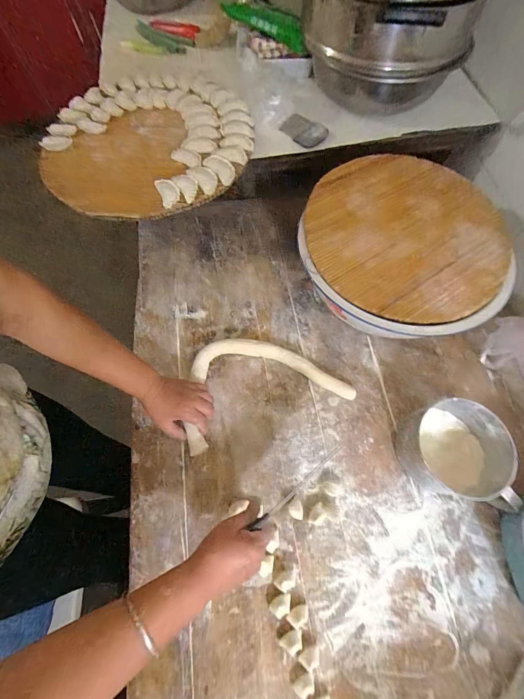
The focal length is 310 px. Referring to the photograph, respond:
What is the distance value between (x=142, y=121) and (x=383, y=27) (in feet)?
1.601

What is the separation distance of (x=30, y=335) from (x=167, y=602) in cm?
36.0

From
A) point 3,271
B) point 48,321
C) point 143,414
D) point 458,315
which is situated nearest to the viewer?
point 3,271

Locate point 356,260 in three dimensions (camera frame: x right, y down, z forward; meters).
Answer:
(0.161, -0.152, 0.526)

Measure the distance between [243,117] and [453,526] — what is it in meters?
0.867

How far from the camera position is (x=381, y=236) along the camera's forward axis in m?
0.539

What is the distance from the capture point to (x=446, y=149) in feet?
2.299

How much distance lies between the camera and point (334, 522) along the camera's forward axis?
19.79 inches

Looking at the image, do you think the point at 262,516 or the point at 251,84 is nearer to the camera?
the point at 262,516

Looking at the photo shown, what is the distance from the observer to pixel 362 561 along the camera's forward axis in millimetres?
481

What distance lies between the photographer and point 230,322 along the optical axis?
2.114 feet

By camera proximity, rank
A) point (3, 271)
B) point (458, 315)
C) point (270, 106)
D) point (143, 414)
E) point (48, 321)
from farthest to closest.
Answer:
point (270, 106) > point (143, 414) > point (458, 315) > point (48, 321) > point (3, 271)

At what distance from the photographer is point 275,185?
2.372 feet

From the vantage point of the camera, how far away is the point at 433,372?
59.7 cm

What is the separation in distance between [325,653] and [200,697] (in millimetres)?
183

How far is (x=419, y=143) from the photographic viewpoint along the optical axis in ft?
2.270

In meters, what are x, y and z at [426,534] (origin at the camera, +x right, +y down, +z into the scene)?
(0.265, 0.298, 0.495)

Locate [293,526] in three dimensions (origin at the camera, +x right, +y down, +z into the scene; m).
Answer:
(0.051, 0.290, 0.504)

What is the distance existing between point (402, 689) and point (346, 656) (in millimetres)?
82

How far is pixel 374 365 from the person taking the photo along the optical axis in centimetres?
60.0

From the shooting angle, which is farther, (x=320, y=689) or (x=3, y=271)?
(x=320, y=689)

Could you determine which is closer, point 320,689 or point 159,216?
point 320,689

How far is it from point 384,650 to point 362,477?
9.02 inches
